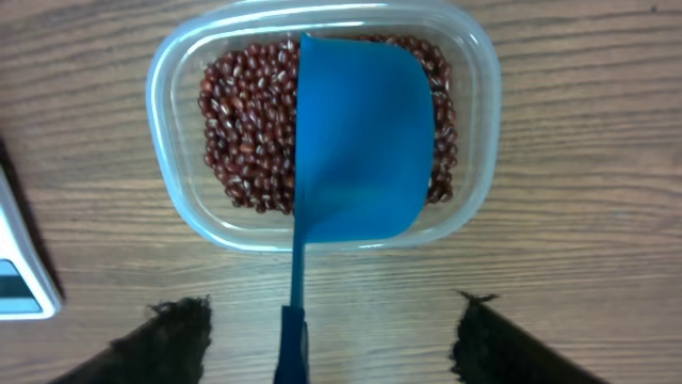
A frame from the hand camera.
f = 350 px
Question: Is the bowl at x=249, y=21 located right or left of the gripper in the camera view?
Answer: Left

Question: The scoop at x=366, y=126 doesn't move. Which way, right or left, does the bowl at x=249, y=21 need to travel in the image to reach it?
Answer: Right

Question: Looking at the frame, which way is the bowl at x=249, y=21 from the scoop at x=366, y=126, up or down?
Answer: Up

